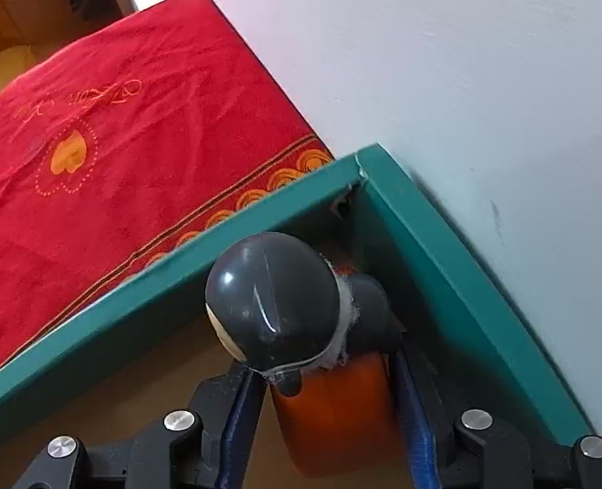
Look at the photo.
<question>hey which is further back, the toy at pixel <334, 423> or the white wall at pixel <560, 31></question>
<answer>the toy</answer>
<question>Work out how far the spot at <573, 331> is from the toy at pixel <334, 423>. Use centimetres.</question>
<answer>approximately 6.7cm</answer>
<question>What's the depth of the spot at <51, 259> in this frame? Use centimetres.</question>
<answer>approximately 16.8cm</answer>
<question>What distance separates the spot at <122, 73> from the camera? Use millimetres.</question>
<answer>approximately 206mm</answer>
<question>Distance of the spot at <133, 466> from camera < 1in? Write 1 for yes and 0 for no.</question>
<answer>0</answer>
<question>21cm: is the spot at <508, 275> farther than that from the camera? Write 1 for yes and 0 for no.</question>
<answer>0</answer>
